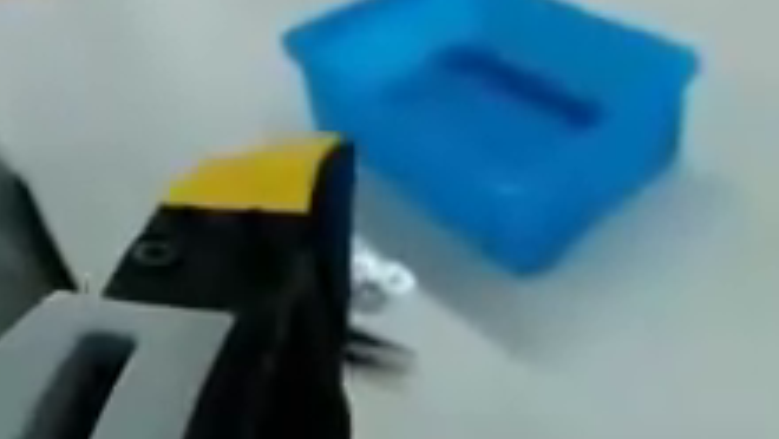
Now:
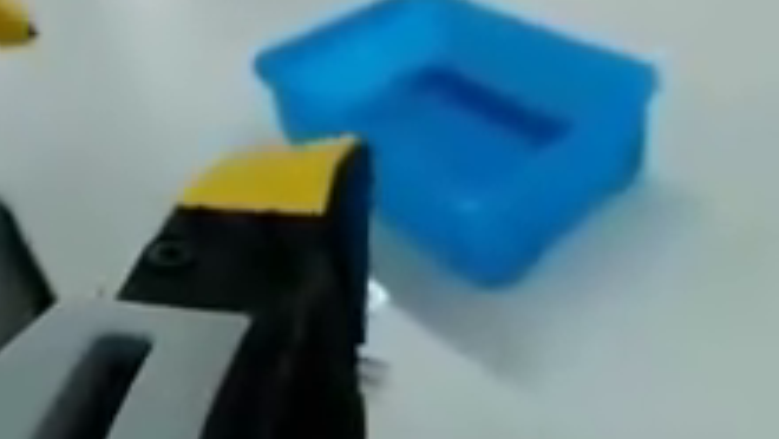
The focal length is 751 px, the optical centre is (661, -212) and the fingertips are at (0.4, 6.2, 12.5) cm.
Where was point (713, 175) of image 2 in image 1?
[745, 162]
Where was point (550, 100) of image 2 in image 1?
[587, 83]
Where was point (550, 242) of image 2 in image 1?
[583, 227]
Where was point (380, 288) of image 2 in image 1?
[402, 275]
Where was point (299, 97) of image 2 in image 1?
[329, 76]
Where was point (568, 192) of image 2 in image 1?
[602, 177]
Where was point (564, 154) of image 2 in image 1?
[600, 138]
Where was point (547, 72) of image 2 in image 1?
[583, 54]
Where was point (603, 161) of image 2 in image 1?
[639, 145]
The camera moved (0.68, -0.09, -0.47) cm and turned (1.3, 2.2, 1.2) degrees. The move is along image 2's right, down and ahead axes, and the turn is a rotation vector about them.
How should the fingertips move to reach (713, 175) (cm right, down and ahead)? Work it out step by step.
Match in image 1: (745, 162)
Lens distortion: too large to triangulate
Depth by eye ≈ 32.4 cm
Right of the camera ≈ 2.5 cm
Down from the camera ≈ 18.5 cm
Offset = (right, down, depth) − fingertips = (2.5, 18.5, 32.4) − (0.4, 6.2, 12.5) = (2.1, 12.3, 19.9) cm
Would closing now pinch that exact spot? no
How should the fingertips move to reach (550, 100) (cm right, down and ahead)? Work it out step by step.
Match in image 1: (587, 83)
Lens distortion: too large to triangulate
Depth by eye ≈ 35.9 cm
Right of the camera ≈ -5.7 cm
Down from the camera ≈ 16.1 cm
Offset = (right, down, depth) − fingertips = (-5.7, 16.1, 35.9) − (0.4, 6.2, 12.5) = (-6.1, 9.9, 23.4) cm
Would closing now pinch that exact spot? no
